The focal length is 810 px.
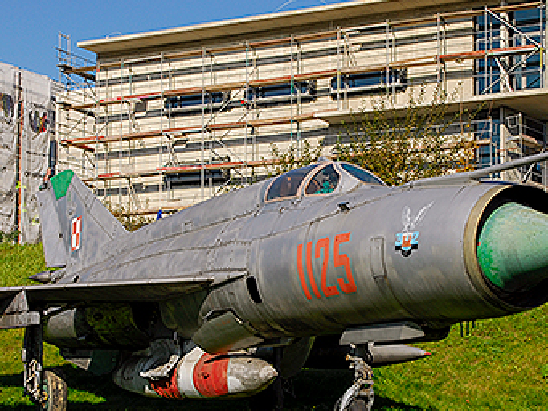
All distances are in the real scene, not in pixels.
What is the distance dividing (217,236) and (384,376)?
21.5ft

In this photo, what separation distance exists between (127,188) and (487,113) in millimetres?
26107

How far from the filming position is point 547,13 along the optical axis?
47315 mm

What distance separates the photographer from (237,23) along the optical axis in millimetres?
55347

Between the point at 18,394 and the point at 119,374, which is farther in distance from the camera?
the point at 18,394

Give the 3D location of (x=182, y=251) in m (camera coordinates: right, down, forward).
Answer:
(-1.63, 0.81, 14.39)

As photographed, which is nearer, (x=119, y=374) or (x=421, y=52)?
(x=119, y=374)

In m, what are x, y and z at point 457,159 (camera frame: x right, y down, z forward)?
(6.94, -1.73, 30.85)

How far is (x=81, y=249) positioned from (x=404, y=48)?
3614 cm

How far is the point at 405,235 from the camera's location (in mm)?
9807

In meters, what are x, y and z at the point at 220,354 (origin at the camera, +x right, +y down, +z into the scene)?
(-0.88, 2.46, 13.36)

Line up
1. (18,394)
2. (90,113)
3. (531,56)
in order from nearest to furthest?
(18,394), (531,56), (90,113)

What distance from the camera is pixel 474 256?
9.04m

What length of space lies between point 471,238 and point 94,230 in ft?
39.6

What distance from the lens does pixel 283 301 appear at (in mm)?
11533

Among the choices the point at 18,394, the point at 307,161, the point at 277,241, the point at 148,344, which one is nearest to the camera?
the point at 277,241

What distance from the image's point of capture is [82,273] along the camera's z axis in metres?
18.5

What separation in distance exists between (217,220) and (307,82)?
134 ft

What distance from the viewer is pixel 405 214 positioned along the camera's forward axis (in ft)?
32.8

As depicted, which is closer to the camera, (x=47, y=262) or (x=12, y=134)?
(x=47, y=262)

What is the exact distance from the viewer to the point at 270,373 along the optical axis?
1256 centimetres

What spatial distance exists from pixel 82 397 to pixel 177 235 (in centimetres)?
553

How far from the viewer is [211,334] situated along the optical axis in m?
13.1
